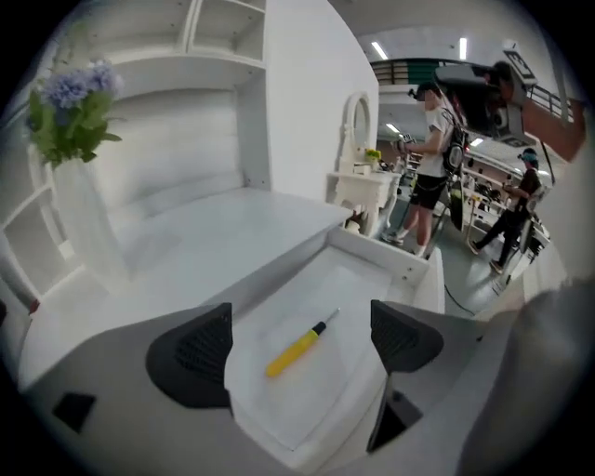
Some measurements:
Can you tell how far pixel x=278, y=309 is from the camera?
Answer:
9.8 inches
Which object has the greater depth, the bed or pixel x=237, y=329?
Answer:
not in frame
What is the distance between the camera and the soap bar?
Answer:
not visible
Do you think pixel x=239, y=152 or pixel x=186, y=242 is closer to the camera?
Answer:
pixel x=186, y=242
